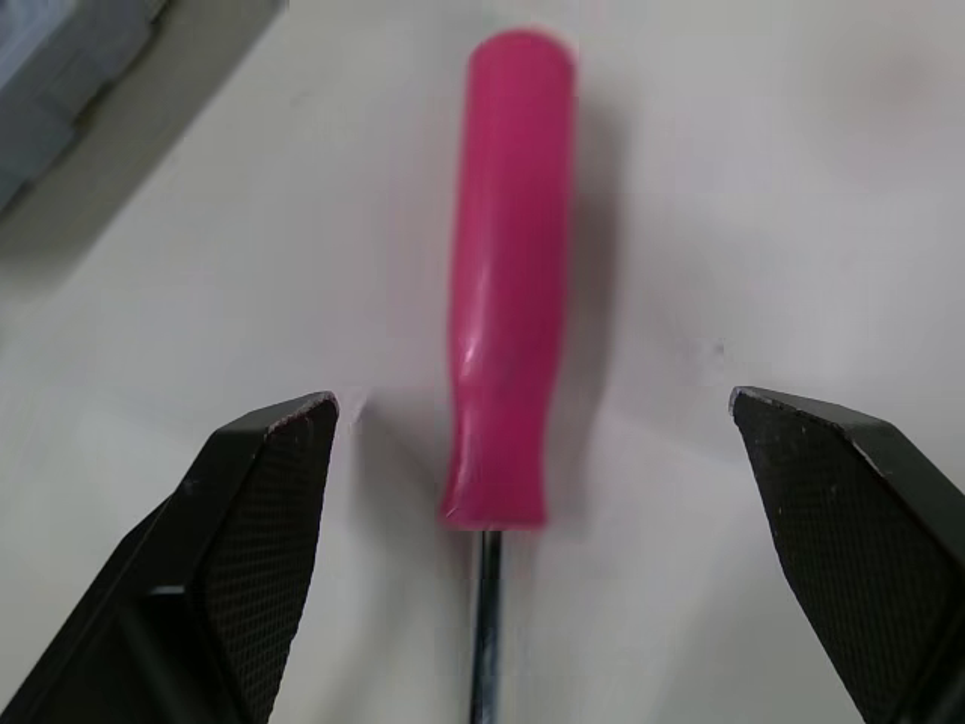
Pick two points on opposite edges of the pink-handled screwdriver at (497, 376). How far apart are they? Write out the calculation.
Real size: about 1.7 cm
Edge pixels: (452, 375), (554, 379)
Size in the image = sqrt((554 - 452)^2 + (379 - 375)^2) = 102 px
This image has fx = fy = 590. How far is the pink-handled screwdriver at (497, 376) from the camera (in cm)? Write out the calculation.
Distance from the camera = focal length * real size / size in the image = 590 * 1.7 / 102 = 9.8 cm
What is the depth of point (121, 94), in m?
0.116
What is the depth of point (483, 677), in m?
0.096
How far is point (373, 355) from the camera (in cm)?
10.8
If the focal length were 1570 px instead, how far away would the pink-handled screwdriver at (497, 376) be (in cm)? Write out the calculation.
Distance from the camera = focal length * real size / size in the image = 1570 * 1.7 / 102 = 26.2 cm
